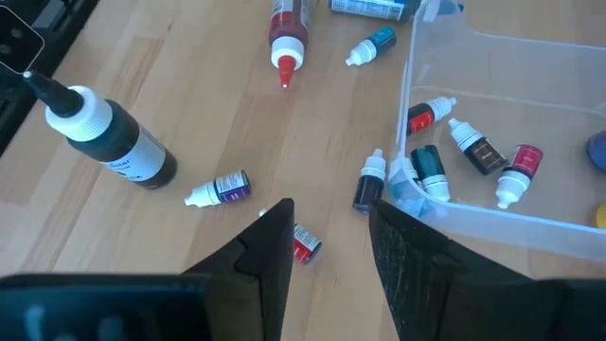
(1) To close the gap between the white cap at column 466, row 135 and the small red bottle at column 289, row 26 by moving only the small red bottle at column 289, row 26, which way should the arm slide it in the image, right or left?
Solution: right
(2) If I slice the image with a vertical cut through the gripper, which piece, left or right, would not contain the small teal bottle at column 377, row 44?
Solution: left
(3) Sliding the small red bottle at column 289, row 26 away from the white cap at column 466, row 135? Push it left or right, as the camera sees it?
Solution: left
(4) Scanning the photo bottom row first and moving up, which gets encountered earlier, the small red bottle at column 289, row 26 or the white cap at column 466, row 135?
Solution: the white cap
